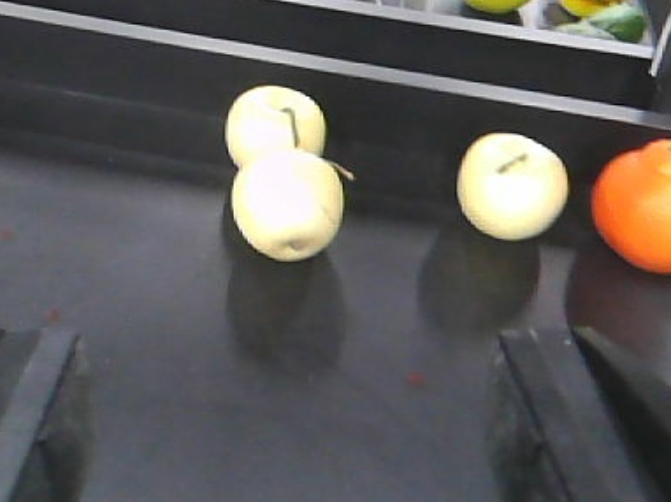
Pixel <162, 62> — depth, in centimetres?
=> 75.7 cm.
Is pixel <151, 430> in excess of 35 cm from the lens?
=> Yes.
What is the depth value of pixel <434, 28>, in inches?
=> 32.4 in.
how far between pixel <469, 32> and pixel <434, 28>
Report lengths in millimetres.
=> 33 mm.
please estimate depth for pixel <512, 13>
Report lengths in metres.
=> 1.012 m.
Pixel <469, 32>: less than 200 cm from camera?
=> Yes.
